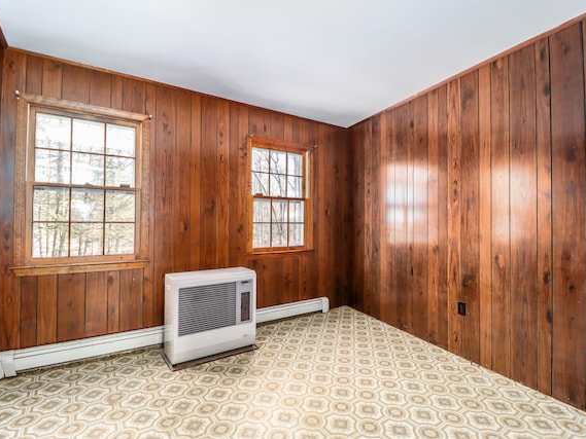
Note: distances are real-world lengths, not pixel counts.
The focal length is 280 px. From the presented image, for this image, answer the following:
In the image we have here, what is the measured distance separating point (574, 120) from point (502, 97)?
21.5 inches

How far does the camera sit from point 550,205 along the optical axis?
194 centimetres

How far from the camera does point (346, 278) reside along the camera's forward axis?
12.9ft

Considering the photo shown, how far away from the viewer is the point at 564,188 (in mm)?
1869

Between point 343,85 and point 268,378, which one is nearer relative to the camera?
point 268,378

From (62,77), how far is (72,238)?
1.34 m

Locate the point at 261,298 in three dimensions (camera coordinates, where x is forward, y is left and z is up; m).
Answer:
(3.32, 0.37, -0.92)

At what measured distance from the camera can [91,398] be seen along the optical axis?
1949 mm

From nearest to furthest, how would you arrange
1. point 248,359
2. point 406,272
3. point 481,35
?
point 481,35 < point 248,359 < point 406,272

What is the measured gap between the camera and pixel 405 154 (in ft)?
10.2

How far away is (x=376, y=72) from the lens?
2519 millimetres

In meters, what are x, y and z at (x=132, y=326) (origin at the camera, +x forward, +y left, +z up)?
(2.65, 1.48, -0.99)

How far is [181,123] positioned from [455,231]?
2.84 metres

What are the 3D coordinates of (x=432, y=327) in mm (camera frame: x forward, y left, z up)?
(2774, -1367, -1062)

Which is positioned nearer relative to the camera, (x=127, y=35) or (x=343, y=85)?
(x=127, y=35)

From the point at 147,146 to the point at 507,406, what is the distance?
3.49 m

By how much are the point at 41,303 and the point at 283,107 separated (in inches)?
115

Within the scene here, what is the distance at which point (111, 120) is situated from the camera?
260 cm

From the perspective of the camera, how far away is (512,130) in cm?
216

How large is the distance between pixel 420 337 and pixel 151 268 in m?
2.75

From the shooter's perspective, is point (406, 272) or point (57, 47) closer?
point (57, 47)

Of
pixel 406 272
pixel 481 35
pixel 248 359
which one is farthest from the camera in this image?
pixel 406 272

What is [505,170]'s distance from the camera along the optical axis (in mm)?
2202
